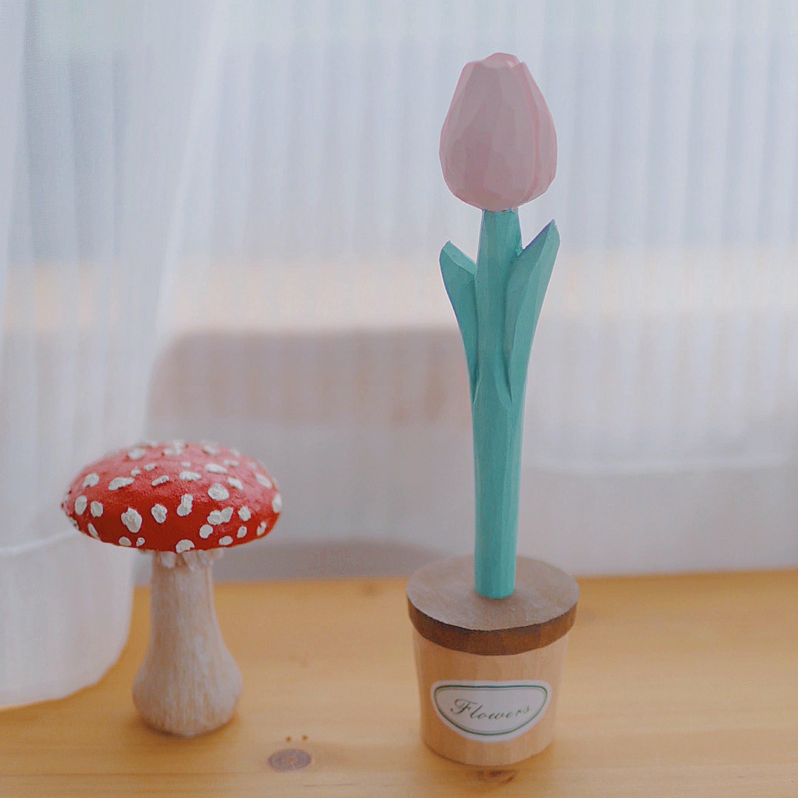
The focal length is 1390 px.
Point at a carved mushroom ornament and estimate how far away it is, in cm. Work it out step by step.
Pixel: (184, 558)
Edge pixels: (169, 444), (193, 733)
Span in pixels = sqrt((193 - 169)^2 + (733 - 444)^2) = 290 px
Real span: about 7.2 cm
Distance = focal length * real span / span in pixels = 1390 * 7.2 / 290 = 34.5 cm
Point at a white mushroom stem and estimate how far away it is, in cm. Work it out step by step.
Pixel: (186, 650)
Edge pixels: (181, 555), (189, 736)
Span in pixels = sqrt((189 - 181)^2 + (736 - 555)^2) = 181 px
Real span: about 4.7 cm
Distance = focal length * real span / span in pixels = 1390 * 4.7 / 181 = 36.1 cm
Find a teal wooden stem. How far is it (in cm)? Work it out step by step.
Pixel: (498, 374)
Edge pixels: (495, 597), (504, 211)
Span in pixels = sqrt((504 - 495)^2 + (597 - 211)^2) = 386 px
Real span: about 9.3 cm
Distance = focal length * real span / span in pixels = 1390 * 9.3 / 386 = 33.5 cm
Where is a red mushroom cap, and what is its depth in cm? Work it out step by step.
Pixel: (174, 498)
Edge pixels: (64, 498), (279, 498)
Span in pixels = 279 - 64 = 215 px
Real span: about 5.2 cm
Distance = focal length * real span / span in pixels = 1390 * 5.2 / 215 = 33.6 cm
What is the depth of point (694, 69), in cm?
39.6
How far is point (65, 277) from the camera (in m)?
0.35
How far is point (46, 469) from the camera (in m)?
0.36
